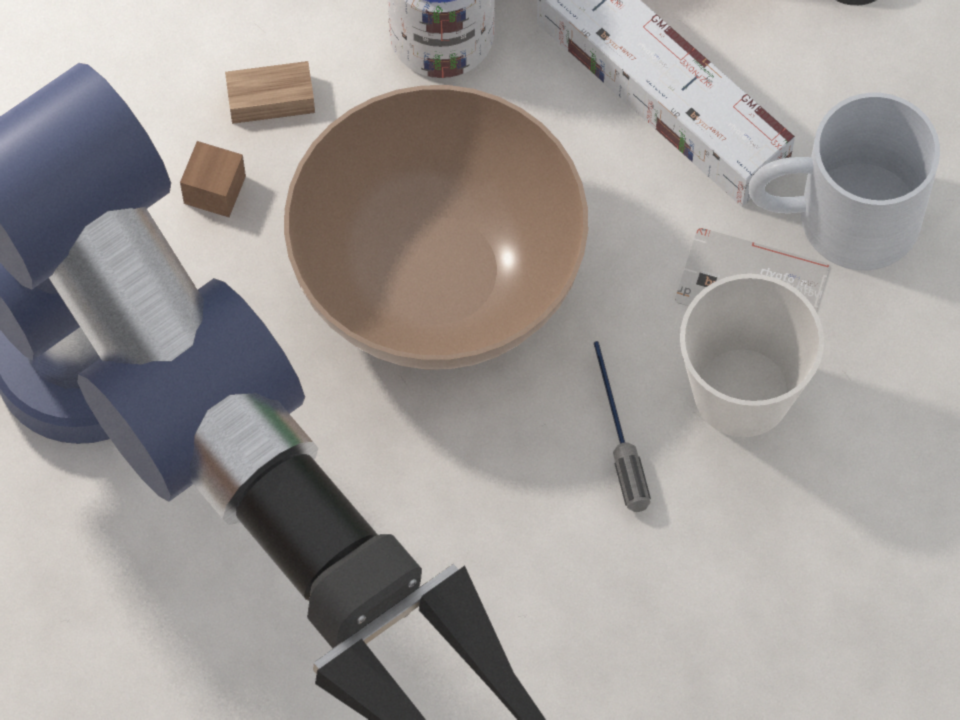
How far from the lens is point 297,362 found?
6.851 ft

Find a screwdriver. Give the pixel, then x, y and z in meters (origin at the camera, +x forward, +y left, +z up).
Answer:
(625, 455), at (2.047, -0.088, -0.058)

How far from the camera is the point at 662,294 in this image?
6.910 ft

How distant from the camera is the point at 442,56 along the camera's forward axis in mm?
2133

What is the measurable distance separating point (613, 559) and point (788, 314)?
0.18 m

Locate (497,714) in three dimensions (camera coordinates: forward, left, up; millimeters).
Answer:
(1999, -10, -209)

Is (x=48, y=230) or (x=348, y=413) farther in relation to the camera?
(x=348, y=413)

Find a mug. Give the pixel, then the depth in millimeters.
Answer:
(861, 181), 2132 millimeters

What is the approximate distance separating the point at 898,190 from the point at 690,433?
0.693 feet

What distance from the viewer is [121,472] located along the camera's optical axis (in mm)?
2060

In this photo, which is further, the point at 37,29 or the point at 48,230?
the point at 37,29

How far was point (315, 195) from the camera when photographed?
2084 mm

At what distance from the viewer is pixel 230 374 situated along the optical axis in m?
1.80

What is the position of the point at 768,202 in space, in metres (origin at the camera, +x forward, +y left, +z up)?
(2.093, -0.178, 0.097)

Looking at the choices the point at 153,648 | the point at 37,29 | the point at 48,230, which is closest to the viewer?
the point at 48,230

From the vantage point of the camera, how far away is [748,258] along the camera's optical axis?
83.26 inches

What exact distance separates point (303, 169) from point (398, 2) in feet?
0.41

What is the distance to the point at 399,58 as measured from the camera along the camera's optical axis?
216.4 centimetres

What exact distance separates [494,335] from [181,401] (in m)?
0.34
